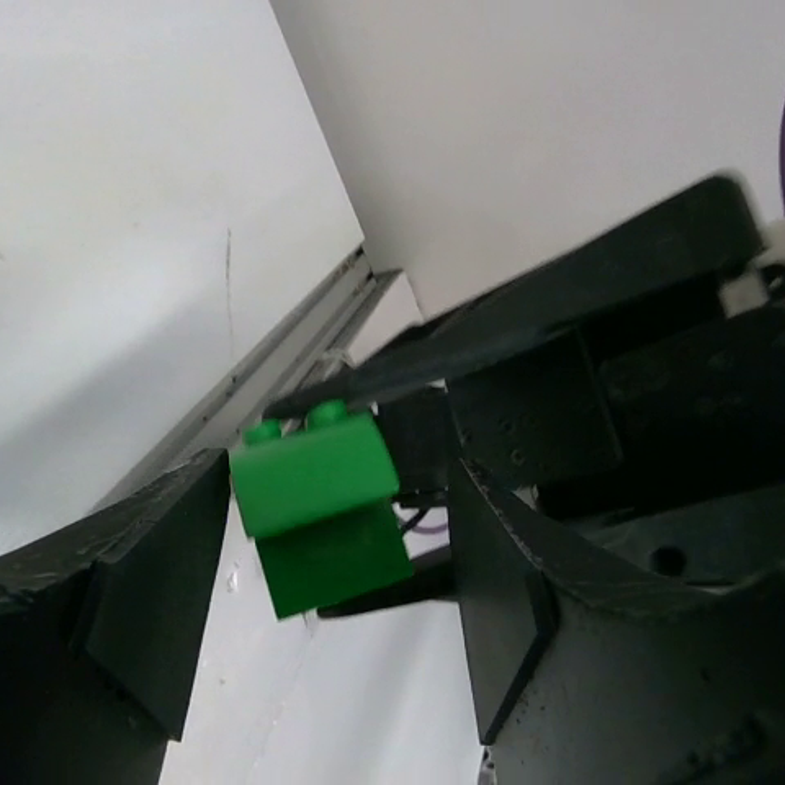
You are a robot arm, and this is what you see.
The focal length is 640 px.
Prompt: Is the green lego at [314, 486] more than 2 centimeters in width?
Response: Yes.

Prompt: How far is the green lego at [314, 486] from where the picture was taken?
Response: Approximately 13.4 centimeters.

